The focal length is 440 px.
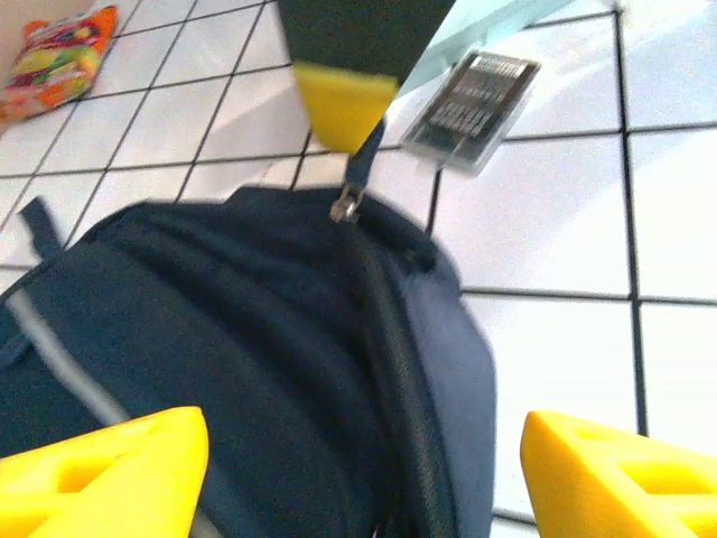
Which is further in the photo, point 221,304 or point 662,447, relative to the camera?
point 221,304

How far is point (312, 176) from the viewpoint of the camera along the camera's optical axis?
0.996 feet

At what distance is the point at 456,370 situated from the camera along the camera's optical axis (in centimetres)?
16.0

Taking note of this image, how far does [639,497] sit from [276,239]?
6.83 inches

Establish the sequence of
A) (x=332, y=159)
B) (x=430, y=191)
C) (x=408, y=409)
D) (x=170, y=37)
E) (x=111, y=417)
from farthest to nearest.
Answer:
(x=170, y=37) → (x=332, y=159) → (x=430, y=191) → (x=111, y=417) → (x=408, y=409)

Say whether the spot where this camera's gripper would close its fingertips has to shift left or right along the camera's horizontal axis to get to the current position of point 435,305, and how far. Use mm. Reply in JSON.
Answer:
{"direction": "right", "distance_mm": 28}

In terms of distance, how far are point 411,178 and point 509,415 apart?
14.8 centimetres

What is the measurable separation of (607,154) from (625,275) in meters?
0.073

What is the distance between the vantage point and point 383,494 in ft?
0.509

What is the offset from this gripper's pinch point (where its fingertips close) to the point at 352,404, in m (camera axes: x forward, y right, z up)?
(0.075, -0.003, -0.016)

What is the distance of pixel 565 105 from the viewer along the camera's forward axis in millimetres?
262

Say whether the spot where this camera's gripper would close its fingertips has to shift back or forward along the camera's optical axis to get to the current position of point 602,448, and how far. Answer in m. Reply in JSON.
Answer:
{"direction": "back", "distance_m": 0.020}

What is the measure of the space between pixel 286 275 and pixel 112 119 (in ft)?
1.115

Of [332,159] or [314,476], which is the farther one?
[332,159]

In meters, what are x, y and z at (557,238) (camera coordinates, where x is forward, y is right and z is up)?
(0.226, 0.103, 0.017)

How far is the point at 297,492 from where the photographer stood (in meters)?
0.153

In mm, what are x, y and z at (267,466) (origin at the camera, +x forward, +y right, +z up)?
(158, -32, -70)

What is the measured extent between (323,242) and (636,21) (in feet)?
0.810

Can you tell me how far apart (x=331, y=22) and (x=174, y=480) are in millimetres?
119

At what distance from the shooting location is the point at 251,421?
0.167 meters

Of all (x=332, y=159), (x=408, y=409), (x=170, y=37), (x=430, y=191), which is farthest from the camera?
(x=170, y=37)

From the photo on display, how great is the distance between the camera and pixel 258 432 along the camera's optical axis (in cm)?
16.5

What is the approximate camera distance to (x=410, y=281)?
161 mm

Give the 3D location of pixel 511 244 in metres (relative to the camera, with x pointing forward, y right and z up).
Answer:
(0.233, 0.082, 0.014)

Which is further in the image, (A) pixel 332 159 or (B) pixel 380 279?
(A) pixel 332 159

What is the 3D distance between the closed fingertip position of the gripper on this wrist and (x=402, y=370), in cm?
5.4

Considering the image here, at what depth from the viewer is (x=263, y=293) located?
0.202m
